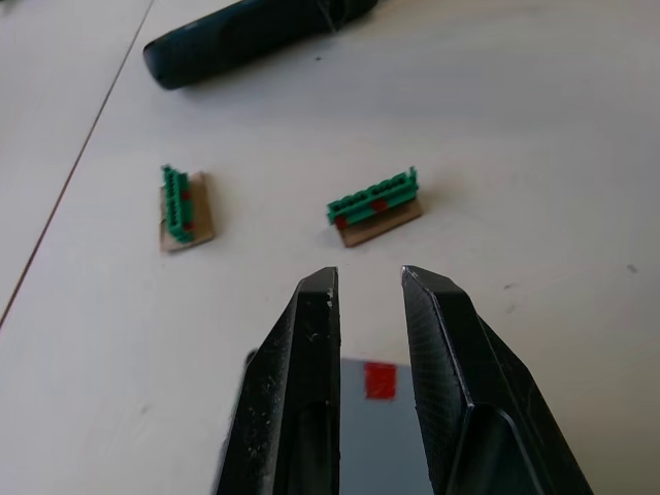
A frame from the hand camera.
Measured in 3D, the distance from point column 411, row 323 to the electric screwdriver near column 248, row 38 is 26.3 cm.
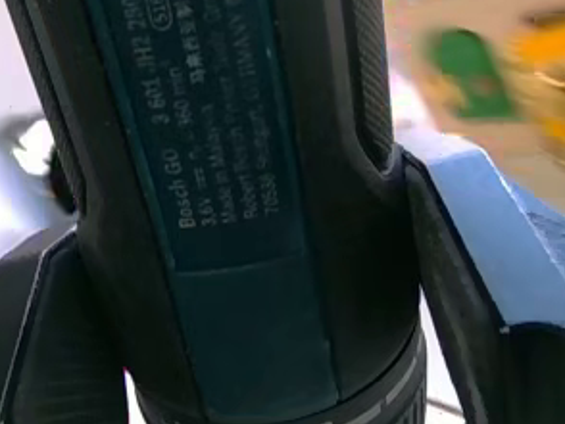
Measured in 3D, the distance from the electric screwdriver near column 196, row 52 to point column 225, row 400 is 3.9 cm.
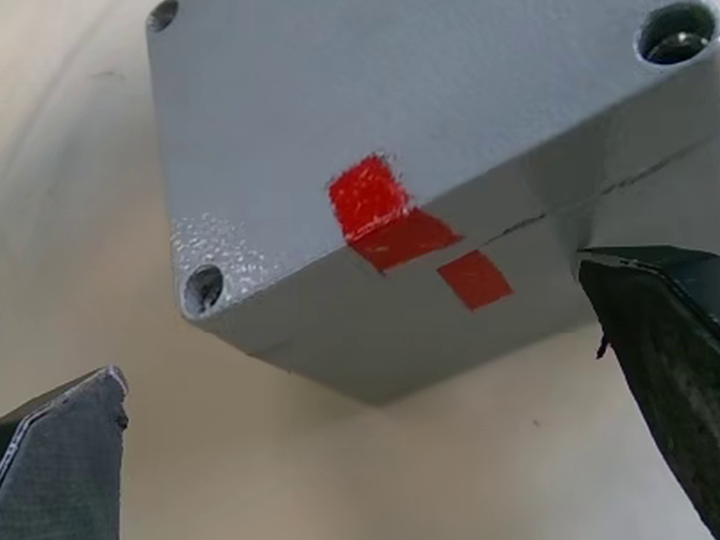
Measured in 3D, the distance from the lid near column 435, row 70 to point column 408, row 455 is 7.9 cm.
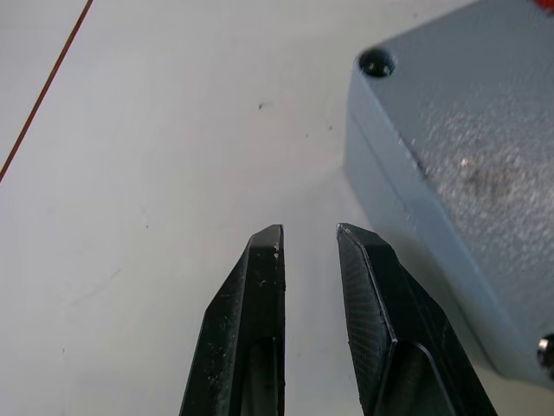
Measured in 3D, the distance from the lid near column 467, row 112 to point column 240, row 194 is 7.8 cm.
